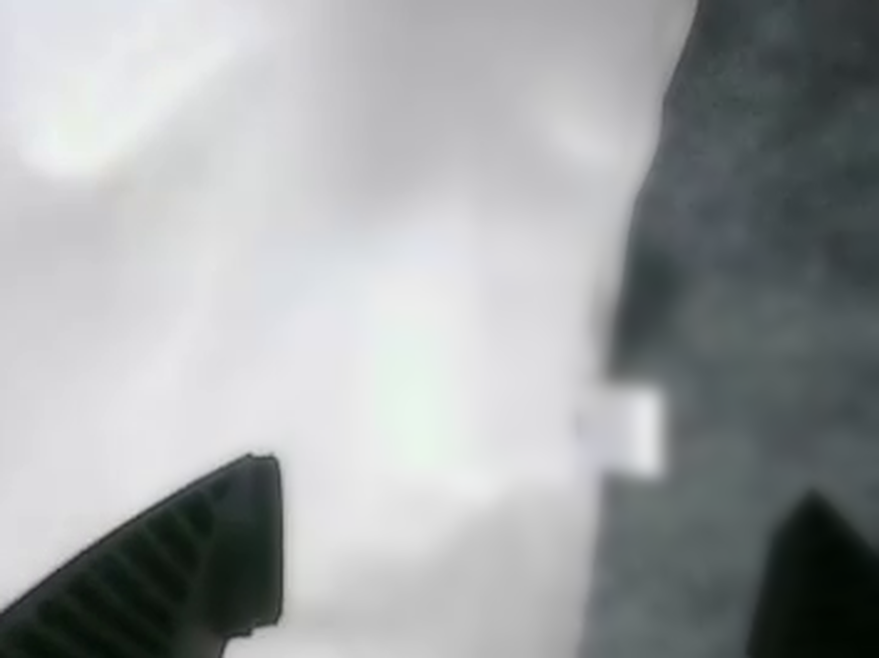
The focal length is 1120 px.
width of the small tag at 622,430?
1.4cm
